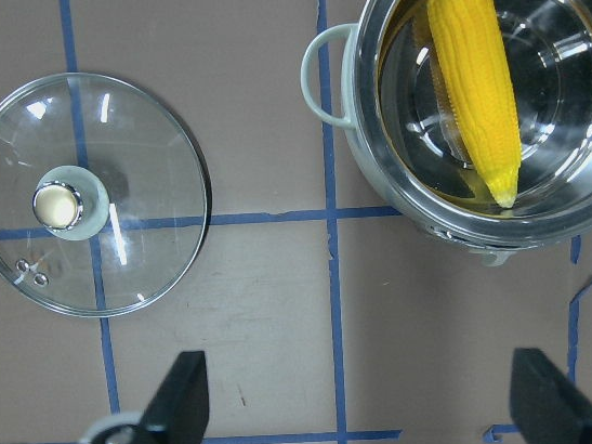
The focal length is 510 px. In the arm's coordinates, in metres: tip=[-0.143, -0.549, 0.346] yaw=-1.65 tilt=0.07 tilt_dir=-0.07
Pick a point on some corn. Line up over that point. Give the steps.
Corn: pixel (468, 41)
Going straight down, the gripper lands at: (341, 233)
Error right in the picture ≈ 0.096 m
Error up in the picture ≈ 0.157 m
Picture right, in the arm's axes = (cos(yaw), sin(yaw)) = (cos(-1.65), sin(-1.65)) = (-0.079, -0.997)
Picture up, in the arm's axes = (-sin(yaw), cos(yaw)) = (0.997, -0.079)
Move = error right × picture right + error up × picture up = 0.096 × (-0.079, -0.997) + 0.157 × (0.997, -0.079) = (0.149, -0.108) m
New position = tip + move = (-0.143, -0.549) + (0.149, -0.108) = (0.006, -0.657) m
Length of the move = √(0.149² + (-0.108)²) = 0.184 m
Lined up before the move (within 0.02 m)? 0.184 ≥ 0.02, so no
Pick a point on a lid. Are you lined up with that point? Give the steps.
Lid: pixel (90, 183)
Going straight down, the gripper lands at: (341, 233)
Error right in the picture ≈ -0.227 m
Error up in the picture ≈ 0.053 m
Picture right, in the arm's axes = (cos(yaw), sin(yaw)) = (cos(-1.65), sin(-1.65)) = (-0.079, -0.997)
Picture up, in the arm's axes = (-sin(yaw), cos(yaw)) = (0.997, -0.079)
Move = error right × picture right + error up × picture up = -0.227 × (-0.079, -0.997) + 0.053 × (0.997, -0.079) = (0.071, 0.222) m
New position = tip + move = (-0.143, -0.549) + (0.071, 0.222) = (-0.072, -0.327) m
Length of the move = √(0.071² + 0.222²) = 0.233 m
Lined up (within 0.02 m)? 0.233 ≥ 0.02, so no
